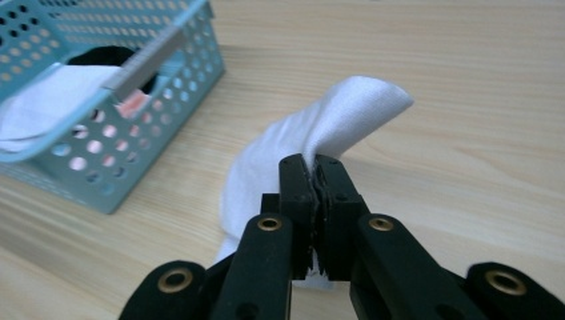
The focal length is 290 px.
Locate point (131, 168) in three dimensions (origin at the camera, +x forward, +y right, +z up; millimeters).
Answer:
(229, -120, -7)

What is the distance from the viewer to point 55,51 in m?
0.395

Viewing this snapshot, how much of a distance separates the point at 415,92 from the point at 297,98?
0.105 meters

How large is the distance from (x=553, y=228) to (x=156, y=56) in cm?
28.1

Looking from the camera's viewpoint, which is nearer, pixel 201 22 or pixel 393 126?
pixel 393 126

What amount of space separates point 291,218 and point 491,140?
0.206 meters

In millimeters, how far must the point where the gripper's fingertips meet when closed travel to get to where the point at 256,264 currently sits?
58

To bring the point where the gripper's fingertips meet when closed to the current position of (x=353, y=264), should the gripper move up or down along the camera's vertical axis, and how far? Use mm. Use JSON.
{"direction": "down", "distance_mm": 21}

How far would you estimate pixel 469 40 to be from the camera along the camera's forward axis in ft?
0.948

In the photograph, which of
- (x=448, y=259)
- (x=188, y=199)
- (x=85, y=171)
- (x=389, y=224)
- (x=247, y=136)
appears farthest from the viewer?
(x=247, y=136)

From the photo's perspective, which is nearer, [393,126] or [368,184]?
[368,184]

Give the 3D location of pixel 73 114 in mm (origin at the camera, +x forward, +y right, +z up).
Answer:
(172, -125, 27)

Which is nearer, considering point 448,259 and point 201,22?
point 448,259

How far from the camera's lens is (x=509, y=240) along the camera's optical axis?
17.0 centimetres

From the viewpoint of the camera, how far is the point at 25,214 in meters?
0.242

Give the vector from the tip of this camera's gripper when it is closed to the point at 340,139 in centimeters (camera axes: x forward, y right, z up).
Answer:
(0.9, 1.6, 1.5)

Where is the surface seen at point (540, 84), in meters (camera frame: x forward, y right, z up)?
(0.239, 0.215, 0.062)

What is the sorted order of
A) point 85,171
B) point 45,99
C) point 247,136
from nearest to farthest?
point 85,171, point 247,136, point 45,99

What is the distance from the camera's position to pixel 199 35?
26.4 cm

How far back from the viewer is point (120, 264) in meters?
0.200

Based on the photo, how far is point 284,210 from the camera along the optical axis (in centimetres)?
7.8

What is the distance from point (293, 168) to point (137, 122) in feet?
0.569

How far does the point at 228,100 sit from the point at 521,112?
251mm

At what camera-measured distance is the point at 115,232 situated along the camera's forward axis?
0.217 m

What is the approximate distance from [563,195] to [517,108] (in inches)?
3.10

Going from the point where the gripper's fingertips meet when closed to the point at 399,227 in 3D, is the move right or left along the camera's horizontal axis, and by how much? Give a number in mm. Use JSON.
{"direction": "right", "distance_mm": 19}

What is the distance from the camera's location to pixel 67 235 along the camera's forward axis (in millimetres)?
222
